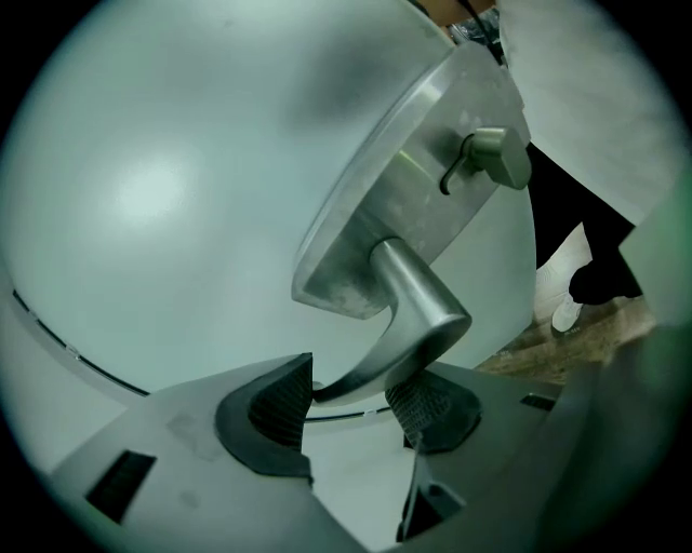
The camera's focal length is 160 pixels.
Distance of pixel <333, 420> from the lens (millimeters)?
611
